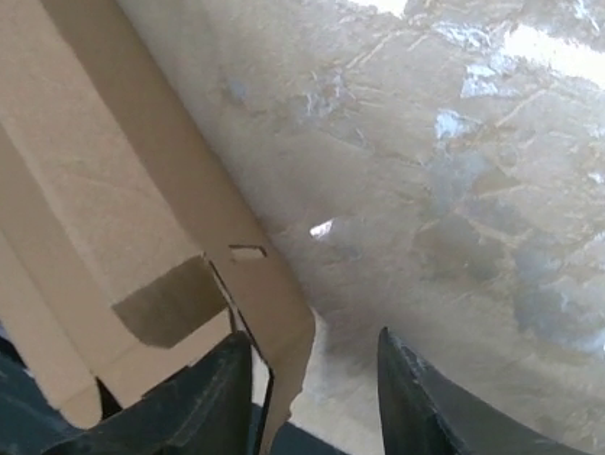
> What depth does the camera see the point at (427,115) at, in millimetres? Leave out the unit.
185
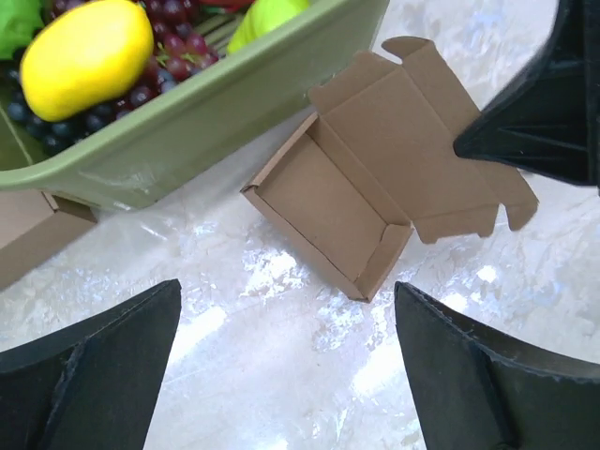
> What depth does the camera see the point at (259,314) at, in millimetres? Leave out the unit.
353
